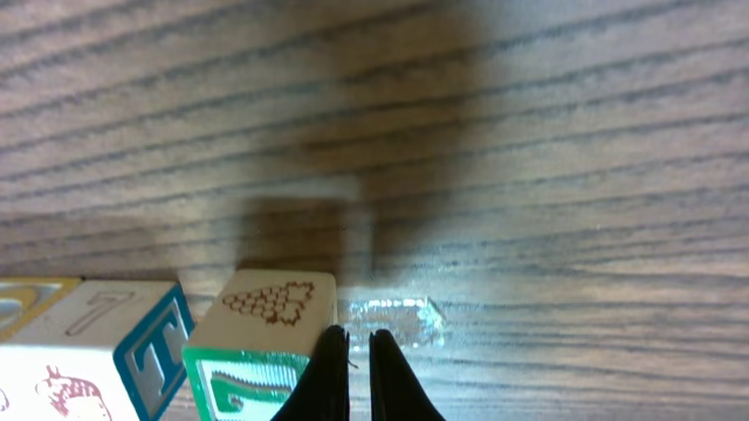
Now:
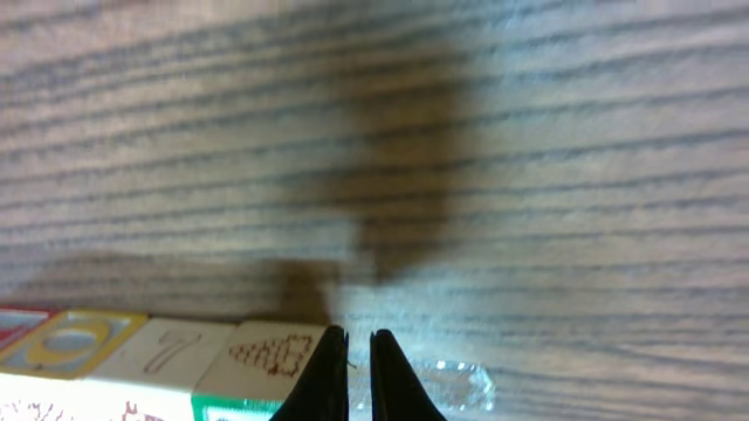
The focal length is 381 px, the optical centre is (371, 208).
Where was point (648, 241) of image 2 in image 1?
[595, 146]
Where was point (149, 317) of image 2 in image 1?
[82, 280]
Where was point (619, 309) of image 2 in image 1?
[569, 226]
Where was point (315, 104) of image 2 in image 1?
[198, 18]
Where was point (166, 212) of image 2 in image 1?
[66, 163]
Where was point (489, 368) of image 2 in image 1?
[437, 302]
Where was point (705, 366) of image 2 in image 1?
[663, 280]
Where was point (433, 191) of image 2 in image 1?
[347, 109]
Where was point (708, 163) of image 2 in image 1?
[657, 44]
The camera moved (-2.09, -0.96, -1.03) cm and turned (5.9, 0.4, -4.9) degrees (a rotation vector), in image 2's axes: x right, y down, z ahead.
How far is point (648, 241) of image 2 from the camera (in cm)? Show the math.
Same point in image 1: (595, 146)
Lens distortion: small
With the camera's turn undone = (595, 146) rotated by (-5.9, -0.4, 4.9) degrees = (592, 205)
Parallax in x = 592 - 648 = -56 px
Pixels from centre = 592 - 371 = 221 px
Depth = (focal length * move right - pixels from centre * move ahead) / parallax = (381 * (-2.09) - 221 * (-1.03)) / (-56) = (-796.29 - (-227.63)) / (-56) = -568.66 / (-56) = 10.2 cm
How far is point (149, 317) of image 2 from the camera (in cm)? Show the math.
Same point in image 1: (82, 280)
Lens distortion: small
With the camera's turn undone = (82, 280) rotated by (-5.9, -0.4, 4.9) degrees = (64, 296)
Parallax in x = 64 - 149 = -85 px
Pixels from centre = 64 - 371 = -307 px
Depth = (focal length * move right - pixels from centre * move ahead) / parallax = (381 * (-2.09) - (-307) * (-1.03)) / (-85) = (-796.29 - 316.21) / (-85) = -1112.5 / (-85) = 13.1 cm
